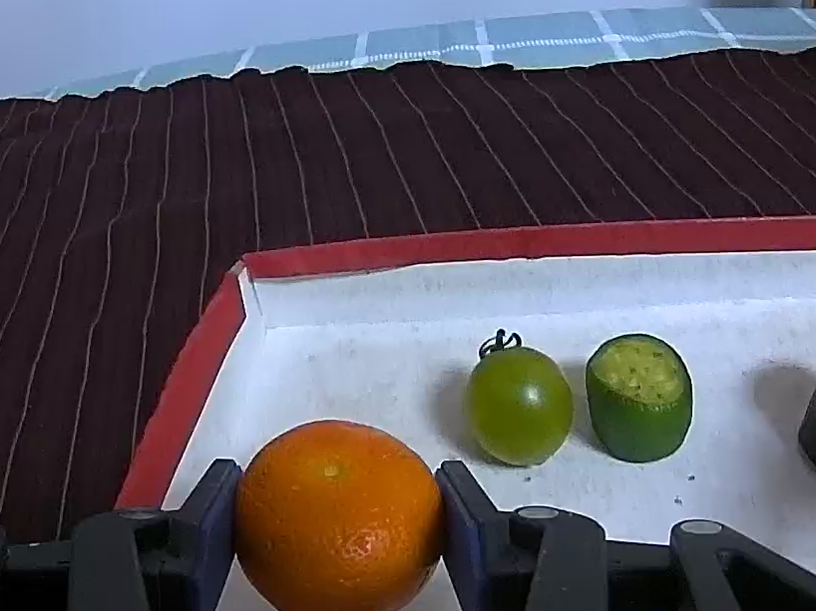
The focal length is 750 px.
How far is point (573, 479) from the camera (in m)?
0.21
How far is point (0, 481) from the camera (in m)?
0.24
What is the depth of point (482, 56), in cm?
47.9
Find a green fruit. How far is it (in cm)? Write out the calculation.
Position in the image: (520, 398)
Opposite edges: (485, 451), (547, 357)
Apparent size = sqrt((547 - 485)**2 + (451 - 357)**2) = 113 px
Physical size ~ 3.2 cm
Depth = focal length * physical size / apparent size = 750 * 3.2 / 113 = 21.2 cm
